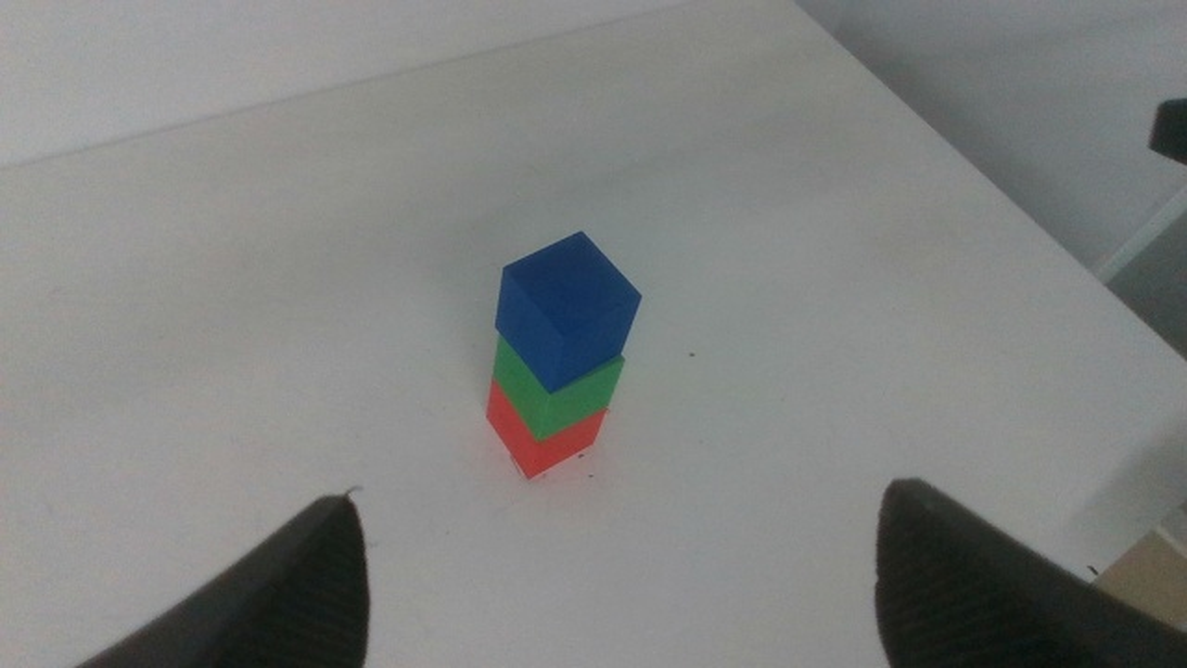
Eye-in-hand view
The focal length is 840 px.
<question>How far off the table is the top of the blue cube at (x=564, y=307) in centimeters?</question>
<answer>15.3 centimeters.</answer>
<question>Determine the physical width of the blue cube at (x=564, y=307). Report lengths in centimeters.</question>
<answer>6.6 centimeters.</answer>
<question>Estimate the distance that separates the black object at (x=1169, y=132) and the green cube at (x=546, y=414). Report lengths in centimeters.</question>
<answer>30.9 centimeters.</answer>
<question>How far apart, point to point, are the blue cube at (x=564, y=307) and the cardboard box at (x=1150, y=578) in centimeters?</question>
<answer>44.2 centimeters.</answer>
